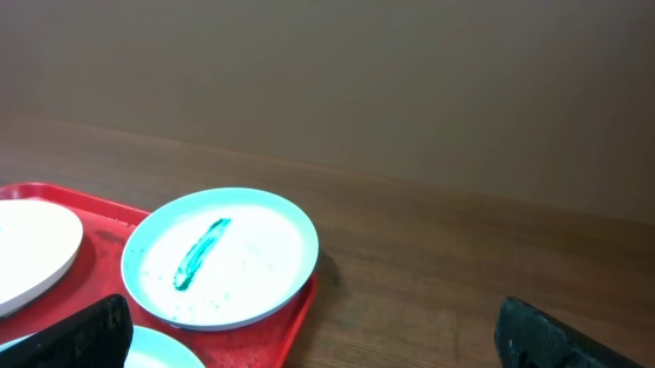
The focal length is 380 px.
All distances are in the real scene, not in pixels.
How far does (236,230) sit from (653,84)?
1.875ft

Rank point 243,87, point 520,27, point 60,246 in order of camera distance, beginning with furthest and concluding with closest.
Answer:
point 243,87 > point 520,27 > point 60,246

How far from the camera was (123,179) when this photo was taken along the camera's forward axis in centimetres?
51.9

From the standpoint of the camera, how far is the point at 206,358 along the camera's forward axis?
0.286 metres

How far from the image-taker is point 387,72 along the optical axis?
561 millimetres

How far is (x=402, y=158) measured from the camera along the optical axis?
614mm

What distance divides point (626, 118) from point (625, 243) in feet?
0.562

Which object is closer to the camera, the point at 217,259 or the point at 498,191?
the point at 217,259

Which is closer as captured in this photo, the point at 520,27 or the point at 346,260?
the point at 346,260

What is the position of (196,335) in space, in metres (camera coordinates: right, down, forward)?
(-0.105, 0.121, 0.302)

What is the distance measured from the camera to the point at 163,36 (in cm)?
59.5

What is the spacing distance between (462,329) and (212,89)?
0.503 metres

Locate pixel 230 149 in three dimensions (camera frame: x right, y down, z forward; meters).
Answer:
(-0.171, -0.061, 0.660)

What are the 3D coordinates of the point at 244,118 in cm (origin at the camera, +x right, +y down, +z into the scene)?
(-14.0, -10.9, 63.2)

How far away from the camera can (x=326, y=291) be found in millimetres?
374

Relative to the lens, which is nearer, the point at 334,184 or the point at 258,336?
the point at 258,336

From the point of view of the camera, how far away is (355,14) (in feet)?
1.753

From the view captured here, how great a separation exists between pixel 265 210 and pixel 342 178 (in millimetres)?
200

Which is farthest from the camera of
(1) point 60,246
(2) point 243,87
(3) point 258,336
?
(2) point 243,87

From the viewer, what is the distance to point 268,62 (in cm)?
58.4

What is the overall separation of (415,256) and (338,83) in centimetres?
28.6

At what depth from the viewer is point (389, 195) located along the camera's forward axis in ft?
1.885

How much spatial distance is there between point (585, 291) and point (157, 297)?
17.36 inches
